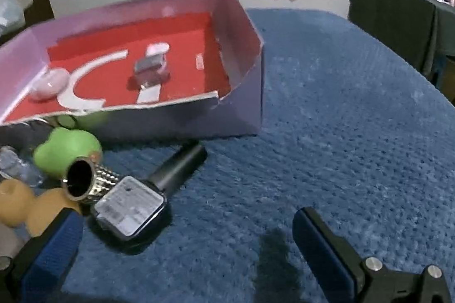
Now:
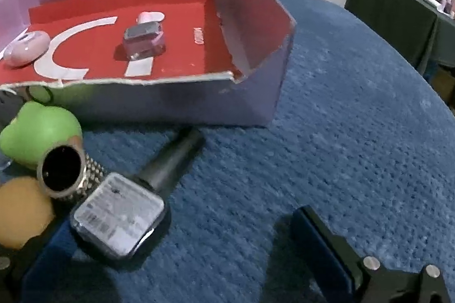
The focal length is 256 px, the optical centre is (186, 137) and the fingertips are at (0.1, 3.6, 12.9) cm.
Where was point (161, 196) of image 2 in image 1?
[164, 193]
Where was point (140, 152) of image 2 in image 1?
[151, 163]
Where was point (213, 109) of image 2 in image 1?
[209, 123]
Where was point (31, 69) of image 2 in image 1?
[56, 102]
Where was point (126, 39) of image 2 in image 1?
[136, 71]
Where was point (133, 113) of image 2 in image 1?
[144, 133]
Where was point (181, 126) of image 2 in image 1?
[185, 140]
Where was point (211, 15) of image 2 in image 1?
[210, 41]
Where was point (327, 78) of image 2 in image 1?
[316, 85]
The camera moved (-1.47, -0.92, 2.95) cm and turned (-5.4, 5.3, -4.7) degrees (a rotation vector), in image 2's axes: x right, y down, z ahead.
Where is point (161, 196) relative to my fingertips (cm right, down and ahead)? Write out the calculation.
In image 1: (164, 193)
Lens distortion: small
Corrected for the turn = (164, 193) rotated by (5.4, -5.3, 4.7) degrees = (137, 166)
Shift in y = 166 - 196 = -30 px
Pixels from centre = 166 - 137 = 29 px
Depth = (focal length · move down - pixels from centre · move ahead) / shift = (256 · (-0.92) - 29 · 2.95) / (-30) = (-235.52 - 85.55) / (-30) = -321.07 / (-30) = 10.7 cm
Right of the camera = (x - centre x) · depth / focal length = (161 - 186) · 10.7 / 256 = -1.0 cm
Down from the camera = (y - centre y) · depth / focal length = (196 - 137) · 10.7 / 256 = 2.5 cm
Offset = (right, down, depth) - fingertips = (-1.0, 2.5, 10.7) - (0.1, 3.6, 12.9) = (-1.1, -1.1, -2.2) cm
Would closing now pinch that exact spot? maybe
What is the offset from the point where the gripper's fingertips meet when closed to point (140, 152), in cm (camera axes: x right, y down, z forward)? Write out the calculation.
In image 1: (151, 163)
Lens distortion: small
Corrected for the turn = (151, 163) rotated by (5.4, -5.3, 4.7) degrees = (126, 135)
Shift in y = 135 - 152 = -17 px
Pixels from centre = 135 - 137 = -2 px
Depth = (focal length · move down - pixels from centre · move ahead) / shift = (256 · (-0.92) - (-2) · 2.95) / (-17) = (-235.52 - (-5.9)) / (-17) = -229.62 / (-17) = 13.5 cm
Right of the camera = (x - centre x) · depth / focal length = (140 - 186) · 13.5 / 256 = -2.4 cm
Down from the camera = (y - centre y) · depth / focal length = (152 - 137) · 13.5 / 256 = 0.8 cm
Offset = (right, down, depth) - fingertips = (-2.4, 0.8, 13.5) - (0.1, 3.6, 12.9) = (-2.5, -2.8, 0.6) cm
Would closing now pinch that exact spot? no
